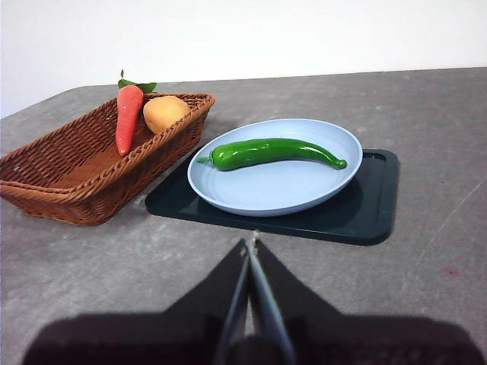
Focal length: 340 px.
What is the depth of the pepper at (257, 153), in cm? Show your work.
Physical span: about 14.5 cm
Edge pixels: (209, 154), (330, 153)
Span in pixels = sqrt((330 - 209)^2 + (154 - 153)^2) = 121 px
Distance from the camera = focal length * physical span / span in pixels = 340 * 14.5 / 121 = 40.7 cm
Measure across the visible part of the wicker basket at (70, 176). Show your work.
Physical span: about 27.2 cm
Edge pixels: (18, 207), (211, 106)
Span in pixels = sqrt((211 - 18)^2 + (207 - 106)^2) = 218 px
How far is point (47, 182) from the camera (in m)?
0.460
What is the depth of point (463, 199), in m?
0.327
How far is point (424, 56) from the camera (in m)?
0.642
